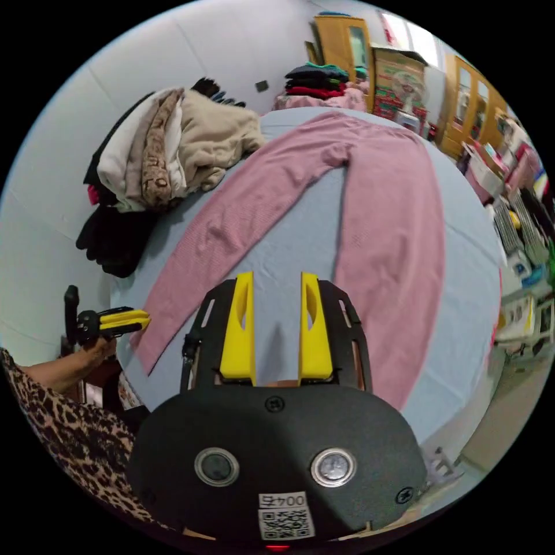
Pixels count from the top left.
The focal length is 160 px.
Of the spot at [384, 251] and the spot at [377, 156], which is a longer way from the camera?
The spot at [377, 156].
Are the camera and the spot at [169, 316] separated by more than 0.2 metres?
Yes.
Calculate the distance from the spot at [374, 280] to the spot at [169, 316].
0.427 metres.
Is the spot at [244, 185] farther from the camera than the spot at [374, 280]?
Yes.
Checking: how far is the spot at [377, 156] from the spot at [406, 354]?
0.465 metres.
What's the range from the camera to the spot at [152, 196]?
0.286 metres.
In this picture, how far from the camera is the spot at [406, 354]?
0.192 metres.
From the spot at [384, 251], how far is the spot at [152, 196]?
0.515 metres.
